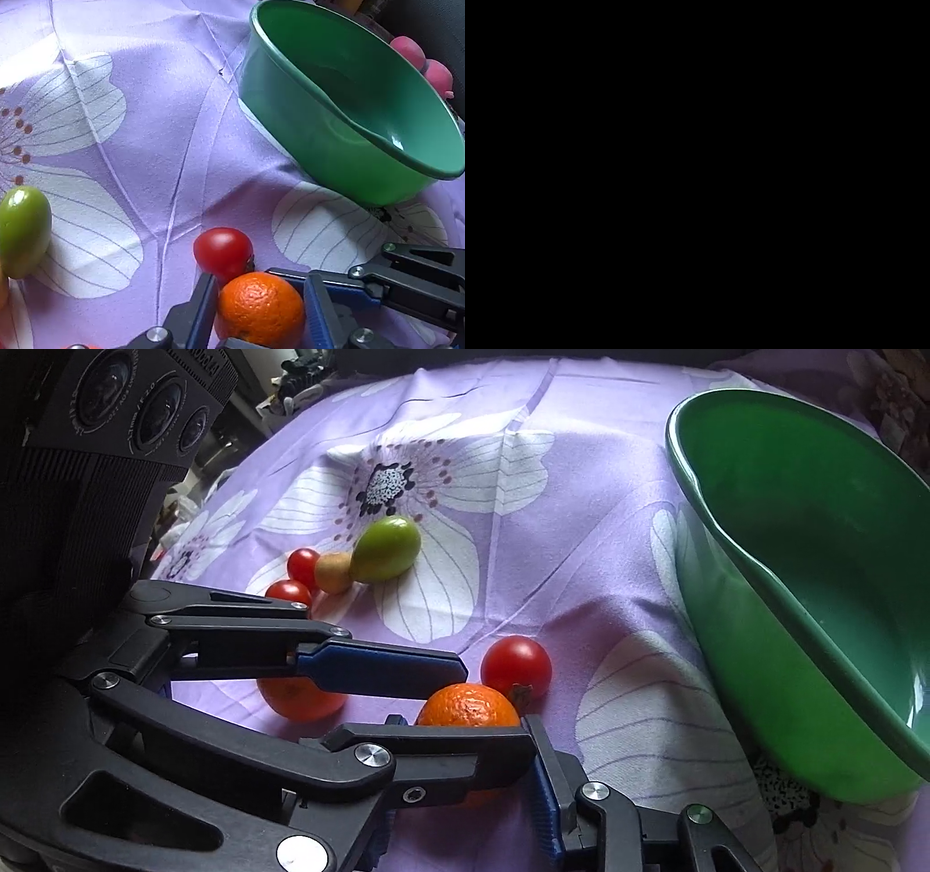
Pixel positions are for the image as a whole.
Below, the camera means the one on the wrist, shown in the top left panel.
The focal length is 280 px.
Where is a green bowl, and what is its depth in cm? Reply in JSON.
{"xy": [332, 65], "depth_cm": 26.8}
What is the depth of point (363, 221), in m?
0.162
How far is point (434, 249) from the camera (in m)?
0.135
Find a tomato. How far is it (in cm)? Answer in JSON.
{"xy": [223, 252], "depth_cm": 13.4}
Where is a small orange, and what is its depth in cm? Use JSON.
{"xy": [261, 316], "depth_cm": 10.7}
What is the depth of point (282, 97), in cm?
14.5
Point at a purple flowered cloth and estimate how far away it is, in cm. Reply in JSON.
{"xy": [173, 97], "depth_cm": 16.2}
